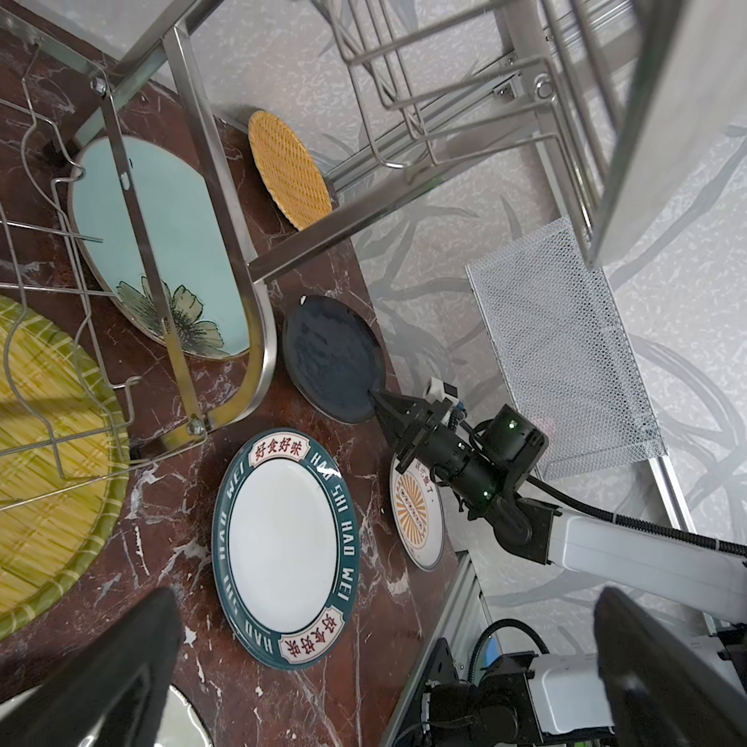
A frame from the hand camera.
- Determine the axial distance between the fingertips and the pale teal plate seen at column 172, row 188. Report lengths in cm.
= 38
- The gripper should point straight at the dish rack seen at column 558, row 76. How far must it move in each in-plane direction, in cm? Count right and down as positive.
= [+7, -11]
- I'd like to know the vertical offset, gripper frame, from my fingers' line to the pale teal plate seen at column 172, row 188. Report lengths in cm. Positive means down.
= -5
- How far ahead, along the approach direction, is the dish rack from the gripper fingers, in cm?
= 14
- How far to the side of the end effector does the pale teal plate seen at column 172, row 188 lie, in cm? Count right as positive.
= -21
